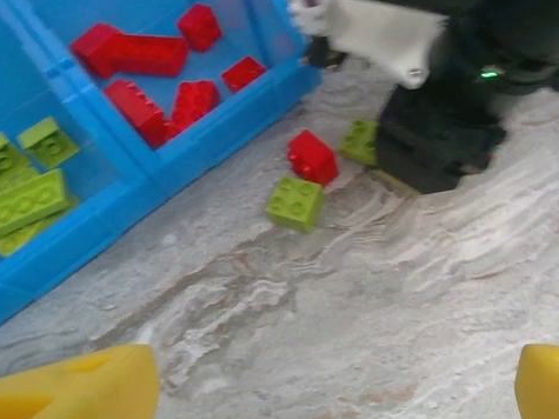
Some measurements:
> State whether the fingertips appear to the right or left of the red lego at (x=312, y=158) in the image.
right
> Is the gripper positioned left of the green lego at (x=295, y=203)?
no
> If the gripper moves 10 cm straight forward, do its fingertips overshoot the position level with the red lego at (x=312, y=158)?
no
